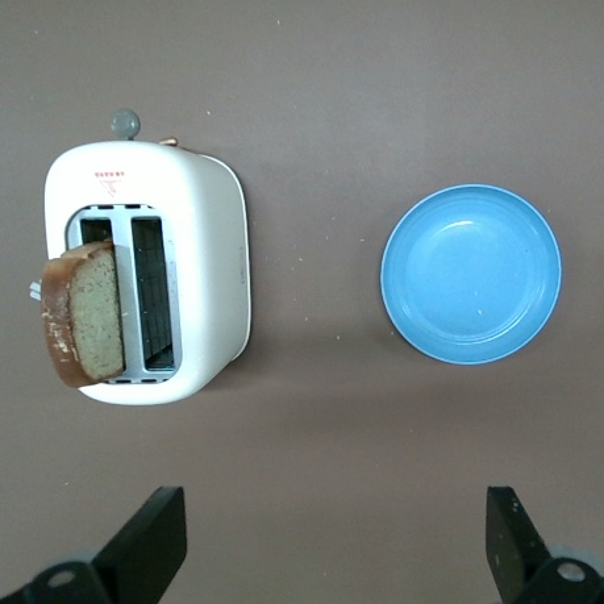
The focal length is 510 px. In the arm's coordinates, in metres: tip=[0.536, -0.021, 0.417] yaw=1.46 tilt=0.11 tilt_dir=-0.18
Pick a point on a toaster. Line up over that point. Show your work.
Toaster: pixel (201, 271)
Spot straight below the gripper: (363, 285)
Error right in the image ≈ -0.132 m
Error up in the image ≈ 0.039 m
Image right, in the arm's axes = (cos(yaw), sin(yaw)) = (cos(1.46), sin(1.46)) = (0.111, 0.994)
Image up, in the arm's axes = (-sin(yaw), cos(yaw)) = (-0.994, 0.111)
Move = error right × image right + error up × image up = -0.132 × (0.111, 0.994) + 0.039 × (-0.994, 0.111) = (-0.053, -0.127) m
Target = tip + move = (0.536, -0.021) + (-0.053, -0.127) = (0.483, -0.148) m
Distance to move = √((-0.053)² + (-0.127)²) = 0.138 m
Lined up to begin with (within 0.02 m)? 0.138 ≥ 0.02, so no
